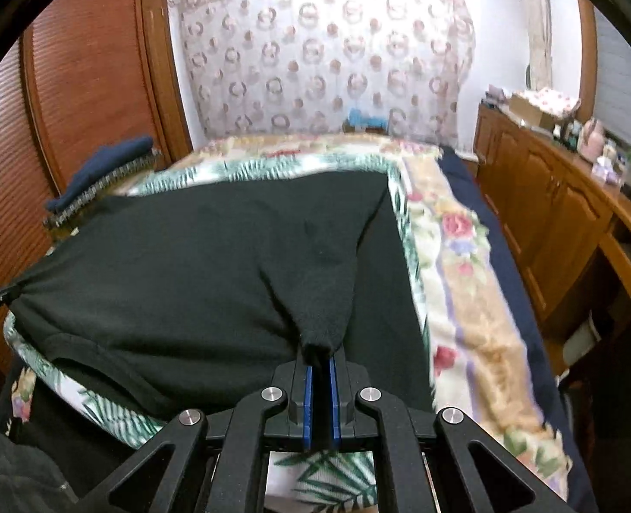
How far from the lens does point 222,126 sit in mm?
2128

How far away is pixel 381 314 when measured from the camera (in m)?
0.20

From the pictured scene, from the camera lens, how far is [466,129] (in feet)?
5.64

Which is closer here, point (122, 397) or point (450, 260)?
point (122, 397)

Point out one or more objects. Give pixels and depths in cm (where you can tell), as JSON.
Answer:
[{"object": "wooden louvred wardrobe", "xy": [84, 88]}, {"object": "wooden dresser", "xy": [558, 205]}, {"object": "floral blanket", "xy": [464, 282], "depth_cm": 58.6}]

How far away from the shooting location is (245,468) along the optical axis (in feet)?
0.15

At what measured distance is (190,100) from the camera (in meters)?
1.96

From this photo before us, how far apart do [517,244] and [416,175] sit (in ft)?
2.56

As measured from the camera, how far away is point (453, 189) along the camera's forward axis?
94.5cm

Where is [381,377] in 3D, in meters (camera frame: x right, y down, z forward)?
(0.042, 0.075, 0.153)

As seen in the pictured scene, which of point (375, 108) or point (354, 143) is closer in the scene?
point (354, 143)

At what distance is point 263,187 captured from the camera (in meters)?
0.35

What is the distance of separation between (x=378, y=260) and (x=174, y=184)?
0.43m

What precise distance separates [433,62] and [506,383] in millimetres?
2039

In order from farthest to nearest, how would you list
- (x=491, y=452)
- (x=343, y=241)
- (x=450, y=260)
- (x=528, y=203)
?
(x=528, y=203) > (x=450, y=260) > (x=343, y=241) > (x=491, y=452)

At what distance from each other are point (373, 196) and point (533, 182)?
1286mm

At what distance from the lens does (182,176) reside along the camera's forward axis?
495 mm

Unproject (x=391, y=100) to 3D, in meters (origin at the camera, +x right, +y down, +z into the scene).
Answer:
(0.569, -1.197, 1.747)
